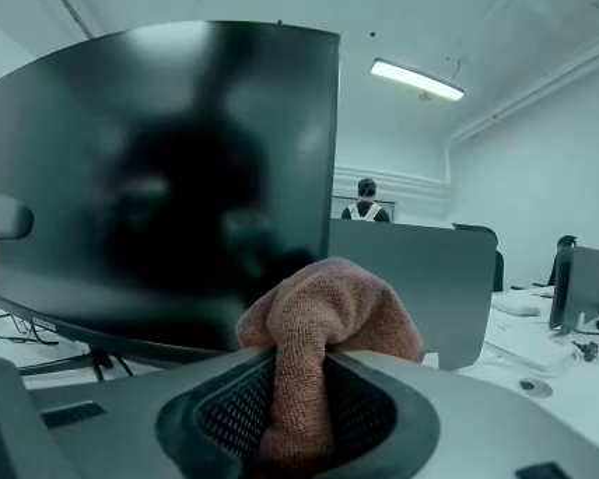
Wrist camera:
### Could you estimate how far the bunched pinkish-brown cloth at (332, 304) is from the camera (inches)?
Roughly 3.6 inches.

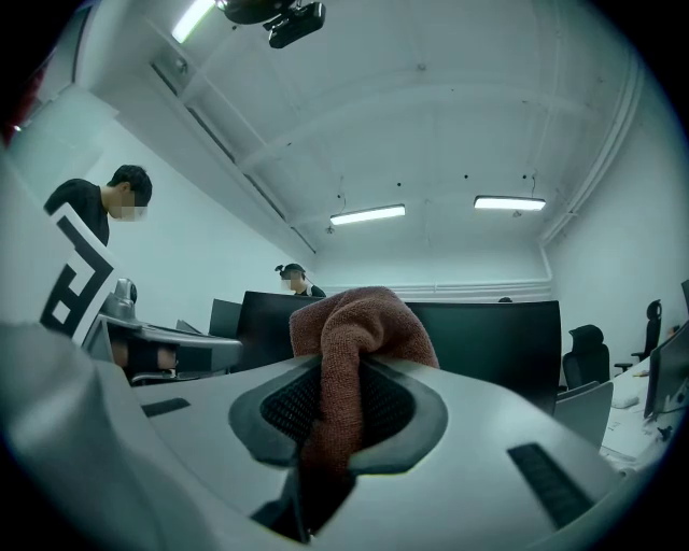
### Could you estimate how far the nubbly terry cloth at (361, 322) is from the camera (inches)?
Roughly 3.7 inches.

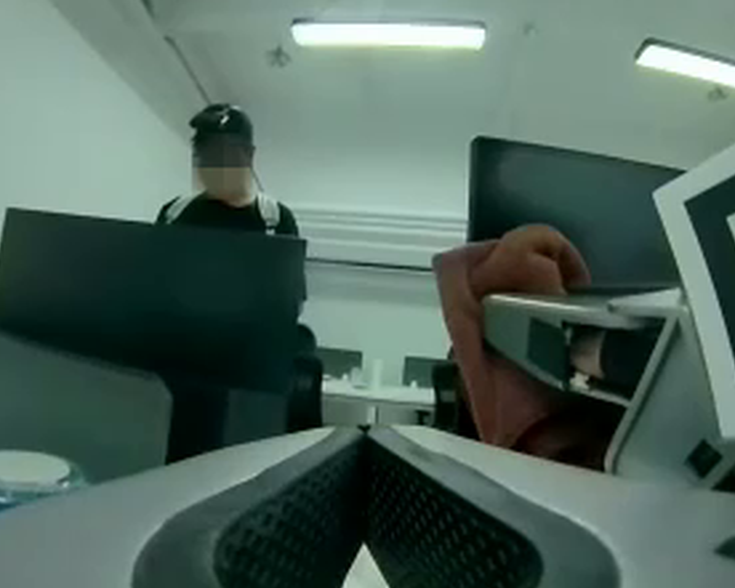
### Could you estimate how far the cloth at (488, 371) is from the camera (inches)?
Roughly 7.4 inches.

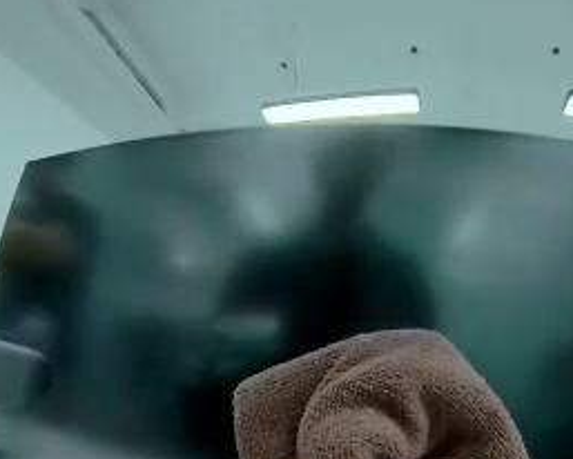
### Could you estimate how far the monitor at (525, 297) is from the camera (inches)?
Roughly 6.7 inches.

